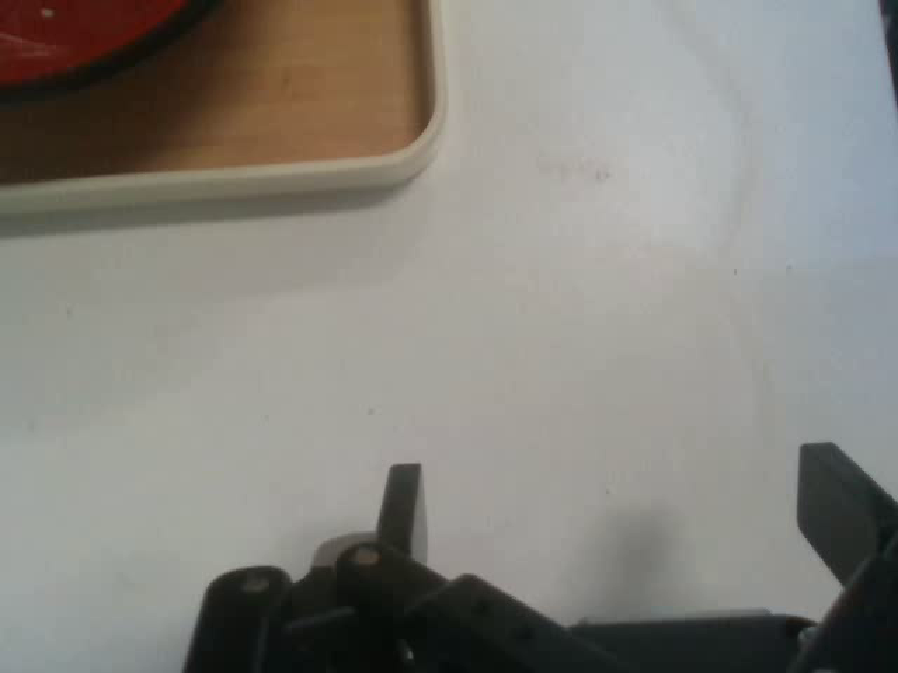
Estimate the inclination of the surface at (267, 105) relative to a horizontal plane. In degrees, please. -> 1 degree.
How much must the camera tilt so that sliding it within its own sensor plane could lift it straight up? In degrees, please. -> 81 degrees.
